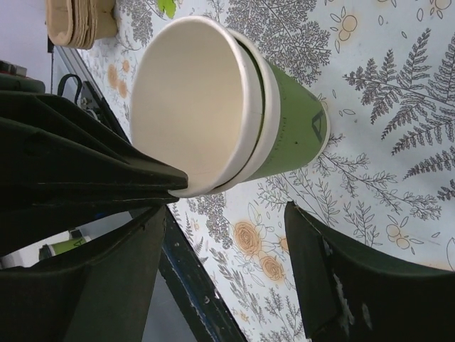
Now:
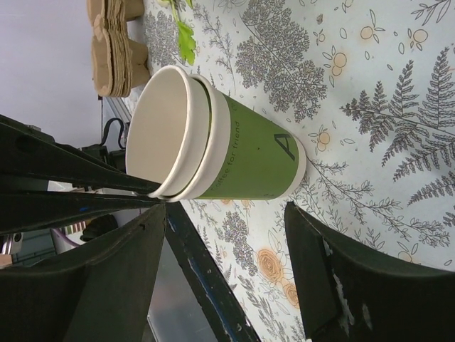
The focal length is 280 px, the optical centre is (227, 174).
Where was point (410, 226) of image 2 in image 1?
[403, 200]
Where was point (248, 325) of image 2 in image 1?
[217, 297]
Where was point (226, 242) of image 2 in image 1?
[199, 214]
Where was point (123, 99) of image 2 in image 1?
[81, 52]
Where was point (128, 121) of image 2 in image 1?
[86, 80]
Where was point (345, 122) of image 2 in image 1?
[347, 92]
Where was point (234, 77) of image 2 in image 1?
hidden
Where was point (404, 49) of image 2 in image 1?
[423, 16]
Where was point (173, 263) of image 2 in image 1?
hidden
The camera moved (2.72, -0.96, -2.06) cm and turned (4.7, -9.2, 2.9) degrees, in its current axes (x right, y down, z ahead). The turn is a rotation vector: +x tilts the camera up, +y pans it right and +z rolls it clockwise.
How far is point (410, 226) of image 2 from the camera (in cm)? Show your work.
Match in image 1: (403, 200)
Lens distortion: small
Corrected for the turn = (403, 200) rotated by (-4.7, 9.2, -2.9) degrees = (478, 217)
Disparity in x = 478 - 410 = 68 px
Pixels from centre = 478 - 227 = 251 px
Depth = (focal length · move right - pixels from centre · move ahead) / disparity = (280 · 2.72 - 251 · (-2.06)) / 68 = (761.6 - (-517.06)) / 68 = 1278.66 / 68 = 18.8 cm
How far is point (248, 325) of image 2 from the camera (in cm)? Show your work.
Match in image 1: (217, 297)
Lens distortion: small
Corrected for the turn = (217, 297) rotated by (-4.7, 9.2, -2.9) degrees = (270, 326)
Disparity in x = 270 - 248 = 22 px
Pixels from centre = 270 - 227 = 43 px
Depth = (focal length · move right - pixels from centre · move ahead) / disparity = (280 · 2.72 - 43 · (-2.06)) / 22 = (761.6 - (-88.58)) / 22 = 850.18 / 22 = 38.6 cm
